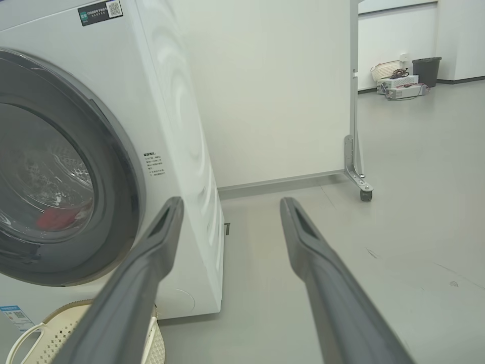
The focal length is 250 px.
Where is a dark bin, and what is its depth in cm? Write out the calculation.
Position in the image: (426, 70)
Edge pixels: (426, 58), (429, 88)
Span in the image = √((429 − 426)² + (88 − 58)²) = 30 px
Physical span ≈ 28.3 cm
Depth = focal length × physical span / span in the image = 250 × 28.3 / 30 = 235.8 cm
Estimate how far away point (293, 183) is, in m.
1.24
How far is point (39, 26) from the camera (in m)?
0.35
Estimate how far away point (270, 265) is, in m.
0.79
